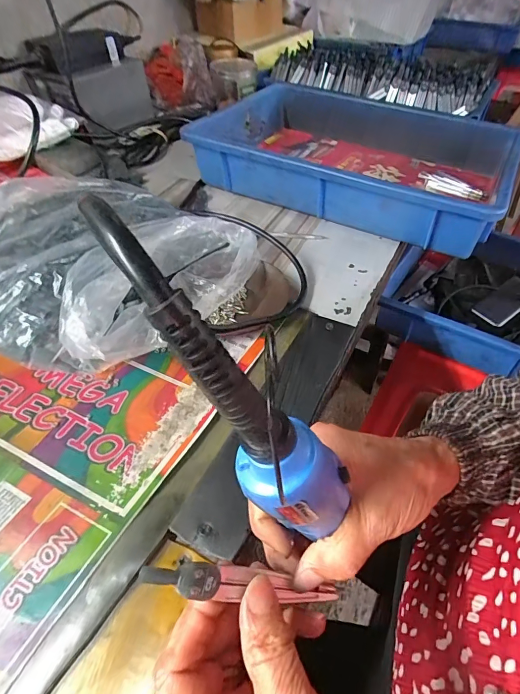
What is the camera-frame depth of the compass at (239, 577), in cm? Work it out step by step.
Edges: (139, 574), (337, 597)
Real size across the line of sight: about 9.5 cm
Size in the image = sqrt((337 - 139)^2 + (597 - 574)^2) = 199 px
Focal length: about 380 px
Depth = focal length * real size / size in the image = 380 * 9.5 / 199 = 18.1 cm
